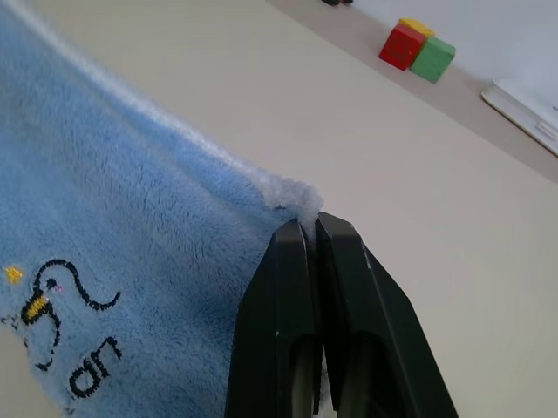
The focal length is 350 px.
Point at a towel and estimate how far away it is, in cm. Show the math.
Location: (136, 226)
Edge pixels: (21, 348), (170, 115)
Size in pixels = √((170 − 21)² + (348 − 115)²) = 277 px
Physical size ≈ 9.0 cm
Depth = focal length × physical size / size in pixels = 350 × 9.0 / 277 = 11.4 cm
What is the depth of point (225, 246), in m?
0.099
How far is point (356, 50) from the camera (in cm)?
43.0
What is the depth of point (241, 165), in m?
0.110
